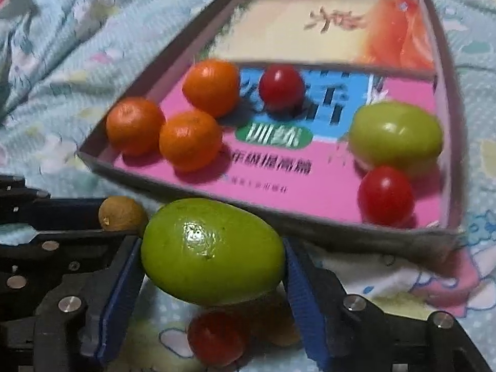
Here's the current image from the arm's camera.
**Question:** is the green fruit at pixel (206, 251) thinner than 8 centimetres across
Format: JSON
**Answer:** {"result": true}

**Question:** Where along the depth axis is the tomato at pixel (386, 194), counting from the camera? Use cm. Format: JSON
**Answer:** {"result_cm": 11.8}

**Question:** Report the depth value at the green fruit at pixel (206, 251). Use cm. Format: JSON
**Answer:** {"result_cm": 9.6}

